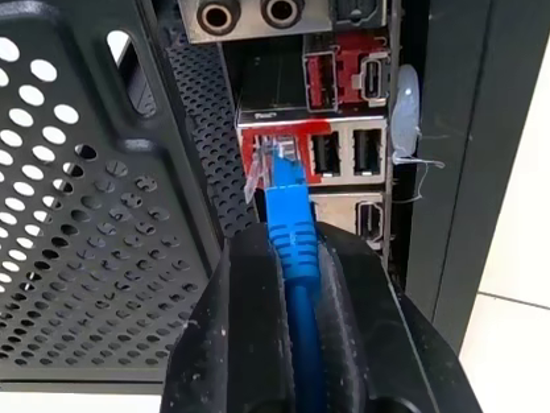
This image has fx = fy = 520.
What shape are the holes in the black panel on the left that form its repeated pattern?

The holes in the pattern are rounded, appearing oval from this angle.

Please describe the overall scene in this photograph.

A black gripper holds a blue network cable with a clear plastic connector in front of the port panel of a computer. The panel has several ports, some of them marked in red, and a black perforated metal panel stands to the left. A pale surface is visible at the right edge.

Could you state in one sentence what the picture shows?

The picture shows a black gripper holding a blue cable's connector at a port on a computer's panel.

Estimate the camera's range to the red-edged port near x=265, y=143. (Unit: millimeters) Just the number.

116

